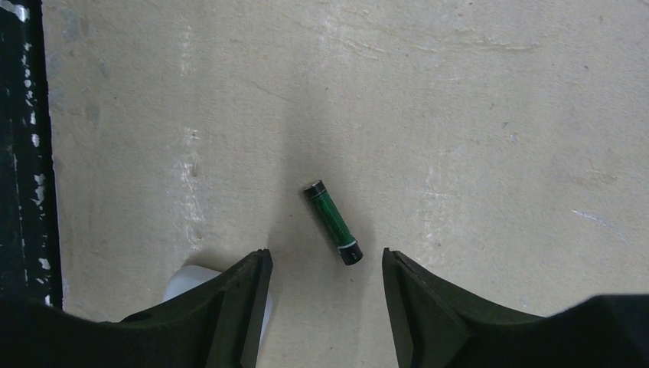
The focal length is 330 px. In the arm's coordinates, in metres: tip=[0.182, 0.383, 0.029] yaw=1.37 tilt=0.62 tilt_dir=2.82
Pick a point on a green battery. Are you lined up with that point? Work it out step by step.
Green battery: at (316, 193)
Spot straight below the gripper: (323, 235)
Error right in the picture ≈ -0.005 m
Error up in the picture ≈ 0.023 m
Picture right, in the arm's axes = (cos(yaw), sin(yaw)) = (cos(1.37), sin(1.37)) = (0.199, 0.980)
Picture up, in the arm's axes = (-sin(yaw), cos(yaw)) = (-0.980, 0.199)
Move = error right × picture right + error up × picture up = -0.005 × (0.199, 0.980) + 0.023 × (-0.980, 0.199) = (-0.024, 0.000) m
Target = tip + move = (0.182, 0.383) + (-0.024, 0.000) = (0.158, 0.383) m
Distance to move = √((-0.024)² + 0.000²) = 0.024 m
Lined up (within 0.02 m)? 0.024 ≥ 0.02, so no
